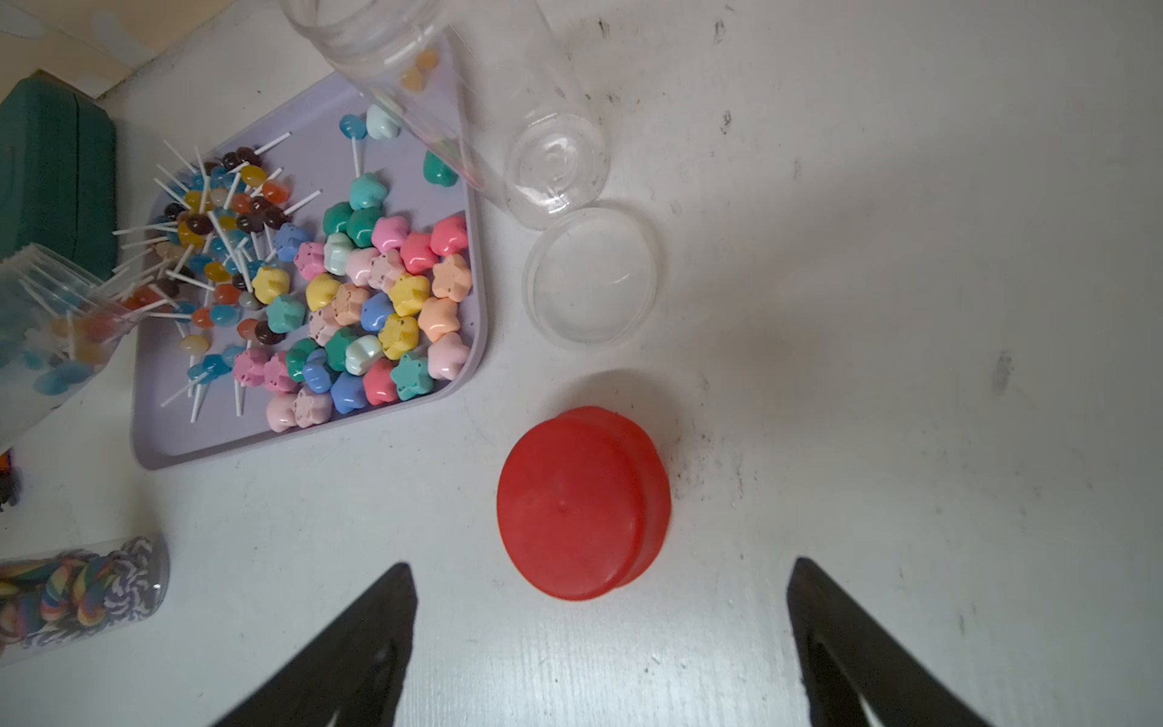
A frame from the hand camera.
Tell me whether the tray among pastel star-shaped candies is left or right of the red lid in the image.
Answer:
Left.
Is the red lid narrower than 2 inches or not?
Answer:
No.
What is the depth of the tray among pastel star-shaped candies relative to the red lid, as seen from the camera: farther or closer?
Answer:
Farther.
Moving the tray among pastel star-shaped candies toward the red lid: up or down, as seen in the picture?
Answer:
Down.
